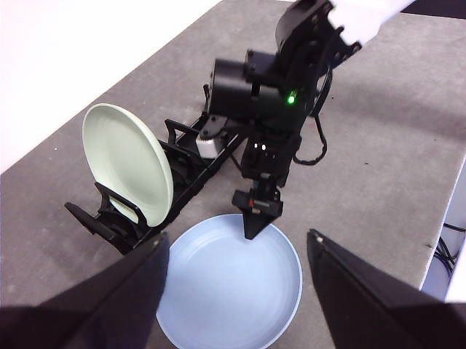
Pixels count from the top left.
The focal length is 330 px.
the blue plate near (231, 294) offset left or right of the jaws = left by 0.9 cm
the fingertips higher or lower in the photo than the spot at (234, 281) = higher
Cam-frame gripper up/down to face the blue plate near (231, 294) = down
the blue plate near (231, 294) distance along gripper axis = 25.1 cm
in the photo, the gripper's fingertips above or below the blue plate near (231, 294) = above
